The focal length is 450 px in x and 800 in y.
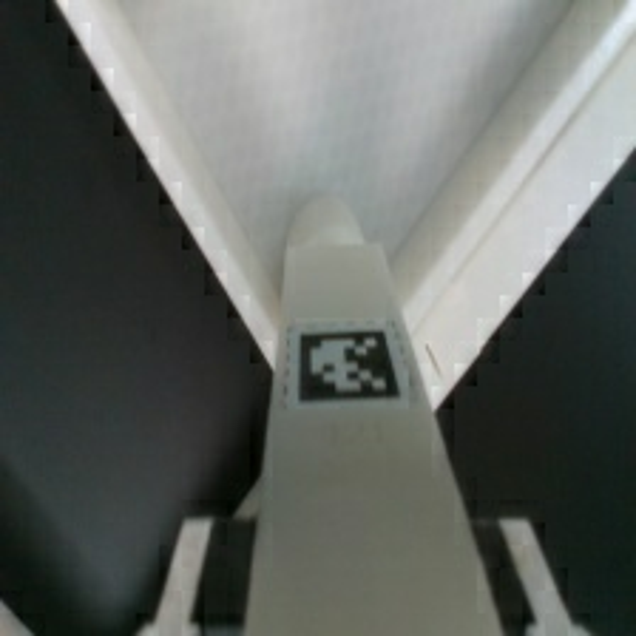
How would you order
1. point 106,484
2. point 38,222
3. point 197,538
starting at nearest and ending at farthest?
point 197,538, point 38,222, point 106,484

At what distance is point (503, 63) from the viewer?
177 mm

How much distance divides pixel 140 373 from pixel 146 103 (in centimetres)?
7.6

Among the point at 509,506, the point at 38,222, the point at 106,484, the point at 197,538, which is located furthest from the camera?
the point at 509,506

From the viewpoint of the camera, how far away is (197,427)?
0.200 meters

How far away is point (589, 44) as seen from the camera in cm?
15.7

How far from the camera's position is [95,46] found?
129 millimetres

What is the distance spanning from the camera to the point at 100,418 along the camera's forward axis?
0.633 ft

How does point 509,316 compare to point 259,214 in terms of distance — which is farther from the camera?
point 509,316

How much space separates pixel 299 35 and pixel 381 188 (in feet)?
0.154

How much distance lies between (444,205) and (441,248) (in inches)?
0.52

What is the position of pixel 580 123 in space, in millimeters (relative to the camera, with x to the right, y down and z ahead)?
(91, -38, 159)

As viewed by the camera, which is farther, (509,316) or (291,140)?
(509,316)

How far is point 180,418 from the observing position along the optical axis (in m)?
0.198

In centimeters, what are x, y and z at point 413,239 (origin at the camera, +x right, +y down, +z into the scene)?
(3.7, -1.7, 18.2)

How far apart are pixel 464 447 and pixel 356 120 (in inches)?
4.21

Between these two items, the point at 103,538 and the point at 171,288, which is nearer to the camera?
the point at 171,288

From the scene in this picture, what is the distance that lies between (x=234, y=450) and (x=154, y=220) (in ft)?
0.221

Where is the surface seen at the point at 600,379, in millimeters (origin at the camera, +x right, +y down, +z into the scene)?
(137, 18, 221)

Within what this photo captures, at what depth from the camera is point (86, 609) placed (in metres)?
0.214

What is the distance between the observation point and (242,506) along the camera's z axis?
207 millimetres

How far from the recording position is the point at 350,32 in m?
0.168
